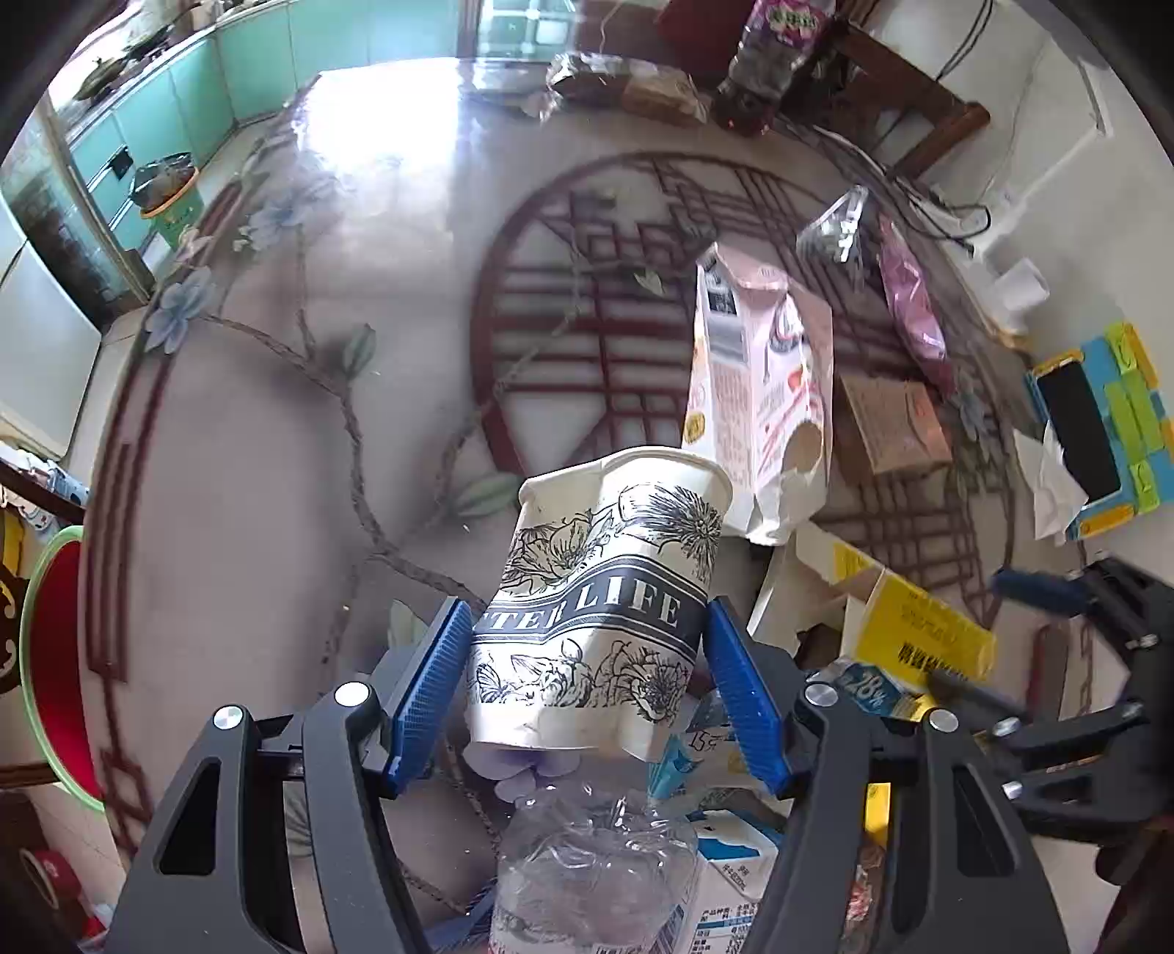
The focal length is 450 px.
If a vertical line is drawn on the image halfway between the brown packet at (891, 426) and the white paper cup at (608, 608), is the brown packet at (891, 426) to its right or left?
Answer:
right
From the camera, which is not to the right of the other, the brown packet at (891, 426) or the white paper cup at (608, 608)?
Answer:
the white paper cup
